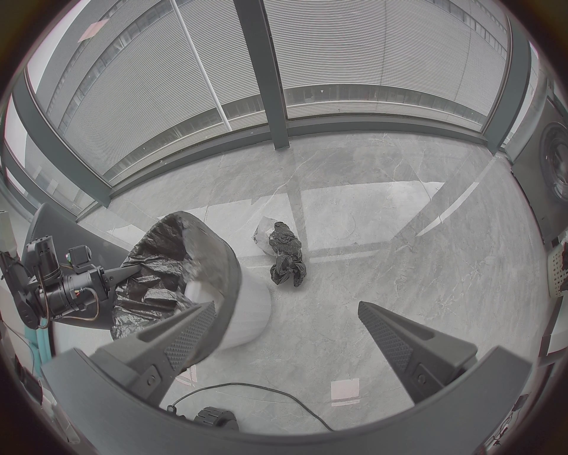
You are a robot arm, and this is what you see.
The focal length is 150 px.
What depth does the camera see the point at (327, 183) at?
474 mm
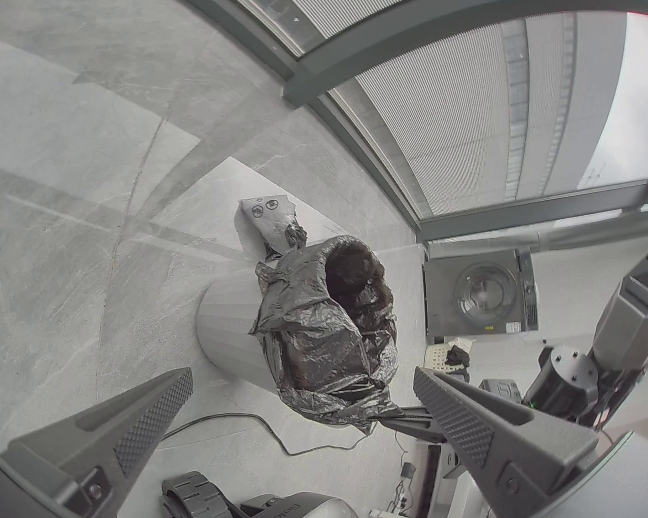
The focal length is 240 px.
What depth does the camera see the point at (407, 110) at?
805 mm
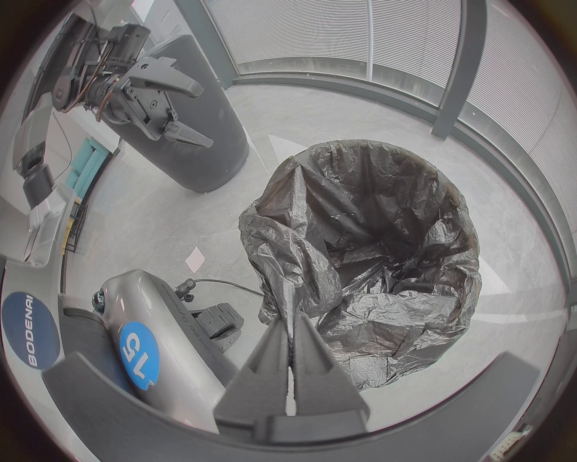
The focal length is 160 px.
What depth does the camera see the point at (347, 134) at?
476 mm
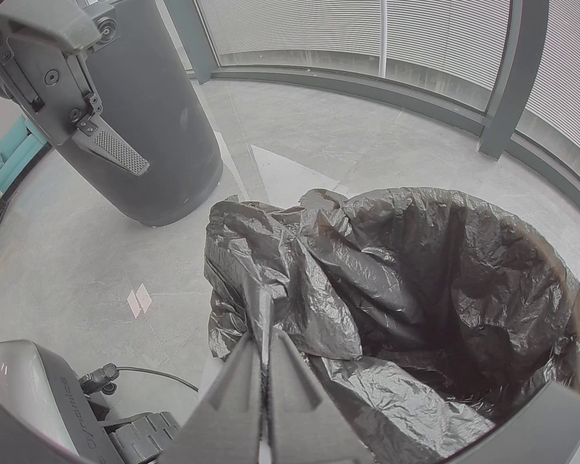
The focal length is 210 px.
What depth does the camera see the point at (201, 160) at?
403 mm
